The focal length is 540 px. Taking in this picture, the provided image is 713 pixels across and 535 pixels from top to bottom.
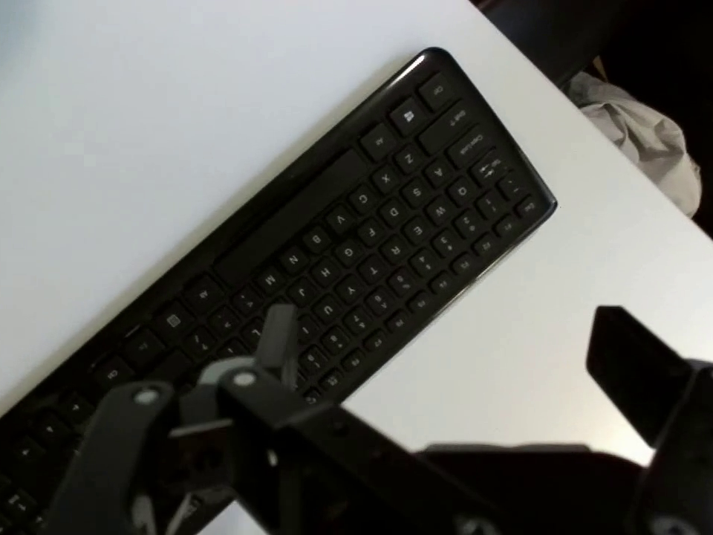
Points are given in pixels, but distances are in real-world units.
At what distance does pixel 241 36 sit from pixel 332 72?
0.057 meters

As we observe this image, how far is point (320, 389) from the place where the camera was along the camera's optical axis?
0.350 meters

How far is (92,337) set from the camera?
0.313 m

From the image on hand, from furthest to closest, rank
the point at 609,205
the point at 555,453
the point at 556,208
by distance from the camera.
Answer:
the point at 609,205 → the point at 556,208 → the point at 555,453

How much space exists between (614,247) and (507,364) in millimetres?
118

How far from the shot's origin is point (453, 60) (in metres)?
0.337

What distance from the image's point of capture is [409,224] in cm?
34.4

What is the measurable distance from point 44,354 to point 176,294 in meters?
0.088

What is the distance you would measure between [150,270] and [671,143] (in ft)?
1.812

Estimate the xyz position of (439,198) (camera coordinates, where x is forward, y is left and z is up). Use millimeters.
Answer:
(345, -52, 44)

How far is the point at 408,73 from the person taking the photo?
0.331m

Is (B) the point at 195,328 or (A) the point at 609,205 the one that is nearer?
(B) the point at 195,328

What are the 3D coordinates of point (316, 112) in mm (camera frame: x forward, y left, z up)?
(334, 25, 95)

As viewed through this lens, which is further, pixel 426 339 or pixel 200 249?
pixel 426 339

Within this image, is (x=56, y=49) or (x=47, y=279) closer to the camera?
(x=56, y=49)

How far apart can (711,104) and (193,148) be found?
0.563 metres

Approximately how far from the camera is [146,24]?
0.299 metres

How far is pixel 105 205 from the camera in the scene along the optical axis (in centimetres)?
31.3

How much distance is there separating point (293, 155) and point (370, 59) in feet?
0.247

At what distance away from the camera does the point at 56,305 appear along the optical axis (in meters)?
0.317

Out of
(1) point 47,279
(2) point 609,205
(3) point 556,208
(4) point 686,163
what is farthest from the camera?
(4) point 686,163

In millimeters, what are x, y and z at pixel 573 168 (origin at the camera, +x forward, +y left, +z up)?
(389, -152, 70)

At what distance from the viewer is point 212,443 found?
0.112 meters
